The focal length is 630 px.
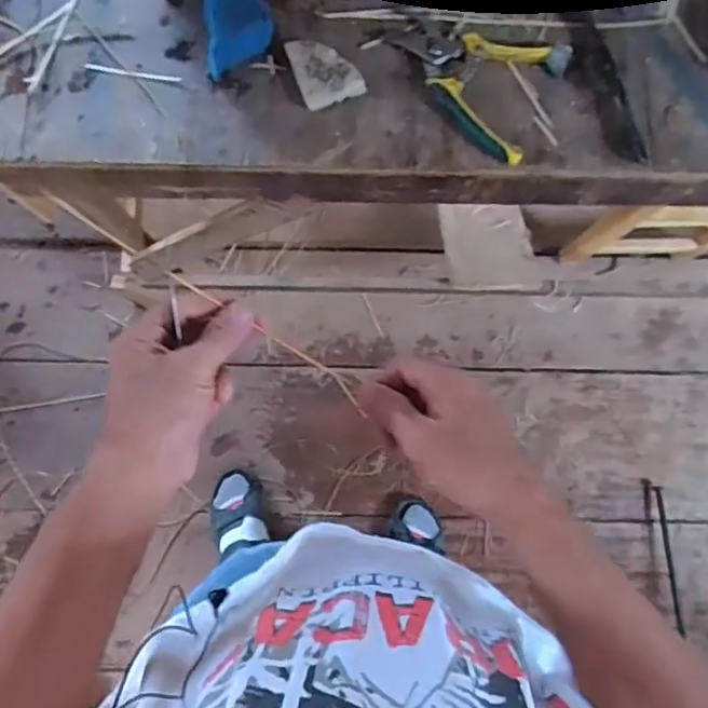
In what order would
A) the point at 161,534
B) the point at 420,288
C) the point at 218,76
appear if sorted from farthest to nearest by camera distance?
the point at 161,534
the point at 420,288
the point at 218,76

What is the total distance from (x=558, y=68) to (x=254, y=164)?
32.5cm

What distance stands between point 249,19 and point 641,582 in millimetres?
1219

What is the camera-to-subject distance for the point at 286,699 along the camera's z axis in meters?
0.278

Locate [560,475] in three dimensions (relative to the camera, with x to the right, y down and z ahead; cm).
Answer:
(42.3, 24.8, 128.0)

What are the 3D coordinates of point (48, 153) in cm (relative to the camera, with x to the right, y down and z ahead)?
(-30.4, -19.9, 62.2)

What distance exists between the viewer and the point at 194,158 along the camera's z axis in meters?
0.631

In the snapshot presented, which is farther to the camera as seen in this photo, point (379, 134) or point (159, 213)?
point (159, 213)

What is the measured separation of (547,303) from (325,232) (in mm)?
487

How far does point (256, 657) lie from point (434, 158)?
488 mm

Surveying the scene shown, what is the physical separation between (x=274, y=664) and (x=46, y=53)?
2.054ft

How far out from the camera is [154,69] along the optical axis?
2.109ft

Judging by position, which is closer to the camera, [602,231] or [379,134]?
[379,134]

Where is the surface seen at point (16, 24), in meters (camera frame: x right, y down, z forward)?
(-0.345, -0.338, 0.641)

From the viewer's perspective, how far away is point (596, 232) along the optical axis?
3.821ft

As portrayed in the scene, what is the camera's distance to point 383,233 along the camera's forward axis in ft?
4.372

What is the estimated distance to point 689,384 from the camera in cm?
130.4

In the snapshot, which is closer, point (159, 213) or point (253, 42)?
point (253, 42)

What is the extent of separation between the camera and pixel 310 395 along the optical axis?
1.274 meters

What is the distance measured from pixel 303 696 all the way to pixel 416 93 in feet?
1.822

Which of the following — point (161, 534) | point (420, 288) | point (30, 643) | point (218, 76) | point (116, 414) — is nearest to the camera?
point (30, 643)

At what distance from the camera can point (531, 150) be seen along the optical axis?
623mm

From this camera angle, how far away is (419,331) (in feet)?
4.319
